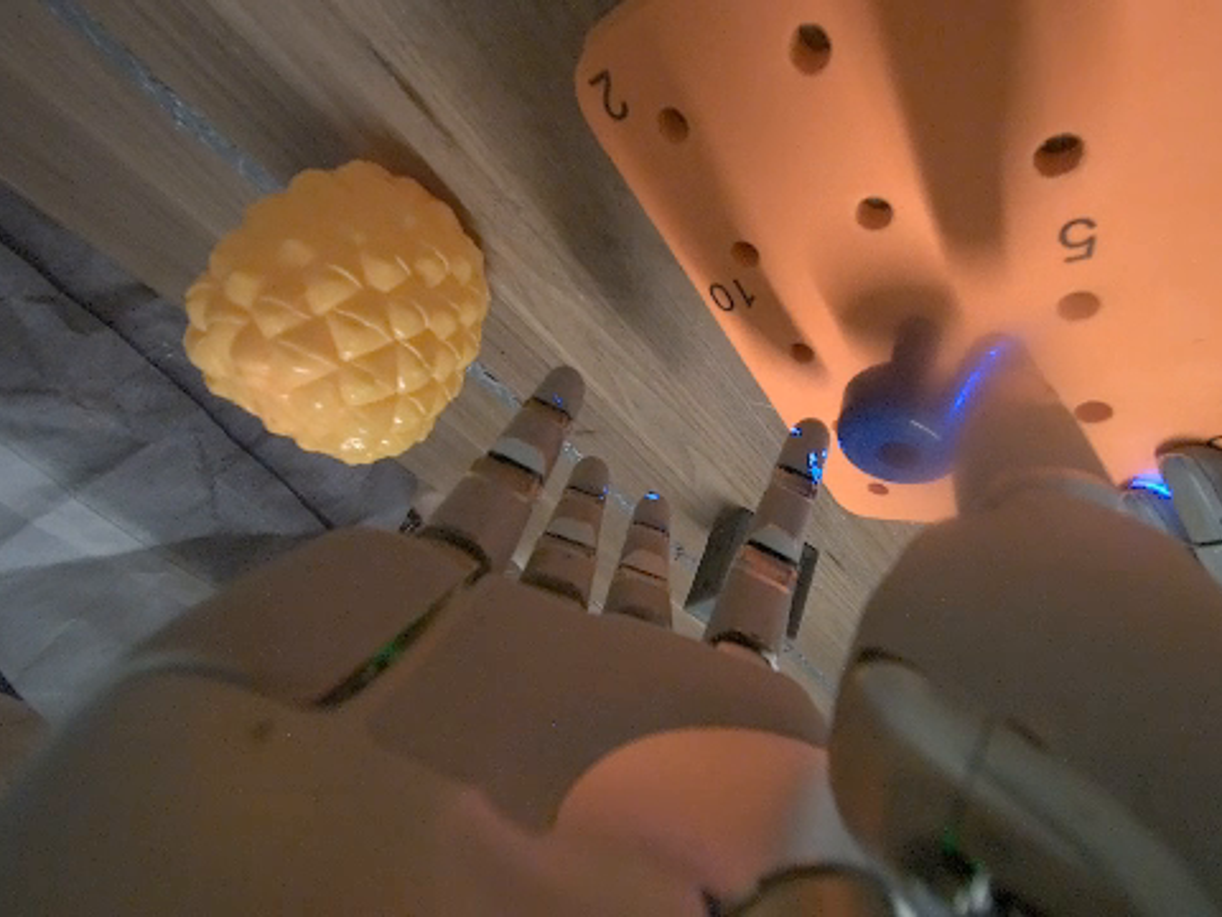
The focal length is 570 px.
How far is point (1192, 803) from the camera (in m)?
0.041
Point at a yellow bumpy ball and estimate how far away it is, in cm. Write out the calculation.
Location: (337, 301)
Edge pixels: (267, 424), (424, 189)
Apparent size = √((424 - 267)² + (424 - 189)²) = 283 px
True size ≈ 9.0 cm
Distance from the camera = focal length × true size / apparent size = 570 × 9.0 / 283 = 18.1 cm
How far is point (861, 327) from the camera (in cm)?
17.1
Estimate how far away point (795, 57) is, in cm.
11.9
